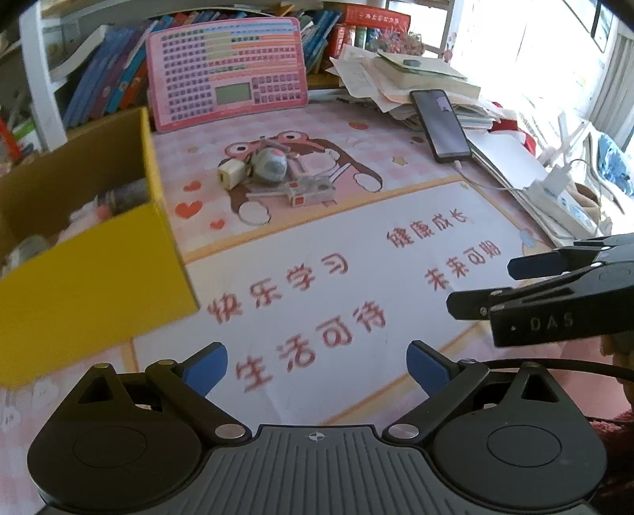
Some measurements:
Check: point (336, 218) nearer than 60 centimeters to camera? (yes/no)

yes

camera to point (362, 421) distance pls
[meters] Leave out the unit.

0.195

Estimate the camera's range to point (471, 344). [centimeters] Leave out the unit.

24.2

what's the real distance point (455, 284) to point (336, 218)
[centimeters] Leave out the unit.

14.9

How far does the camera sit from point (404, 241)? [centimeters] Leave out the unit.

31.8

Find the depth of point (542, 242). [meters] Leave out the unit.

0.351

